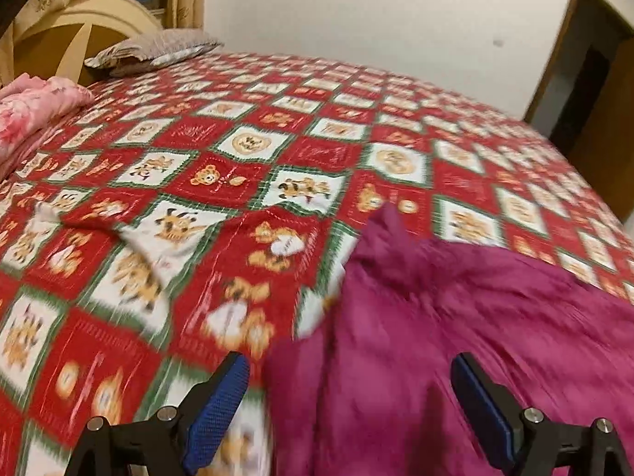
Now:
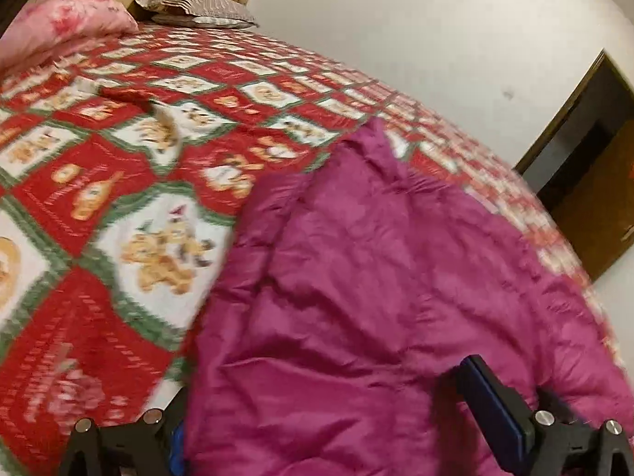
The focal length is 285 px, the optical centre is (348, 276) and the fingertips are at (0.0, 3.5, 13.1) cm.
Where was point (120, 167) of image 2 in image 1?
[116, 359]
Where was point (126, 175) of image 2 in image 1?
[125, 376]
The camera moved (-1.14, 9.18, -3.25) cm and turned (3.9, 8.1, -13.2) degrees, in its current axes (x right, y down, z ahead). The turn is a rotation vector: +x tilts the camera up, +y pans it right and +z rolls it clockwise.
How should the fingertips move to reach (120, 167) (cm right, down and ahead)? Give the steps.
In image 1: (116, 359)
Lens distortion: too large to triangulate
Depth by eye ≈ 13.0 cm
Right of the camera ≈ -14.8 cm
Down from the camera ≈ -7.1 cm
Offset = (right, down, depth) − fingertips = (-14.8, -7.1, 13.0) − (0.0, 3.5, 13.1) = (-14.8, -10.6, -0.1) cm
If I closed now, would that point be between the fingertips? no
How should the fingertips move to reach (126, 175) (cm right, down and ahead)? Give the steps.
In image 1: (125, 376)
Lens distortion: too large to triangulate
Depth by eye ≈ 12.9 cm
Right of the camera ≈ -14.0 cm
Down from the camera ≈ -6.4 cm
Offset = (right, down, depth) − fingertips = (-14.0, -6.4, 12.9) − (0.0, 3.5, 13.1) = (-14.0, -9.9, -0.2) cm
If I closed now, would that point be between the fingertips? no
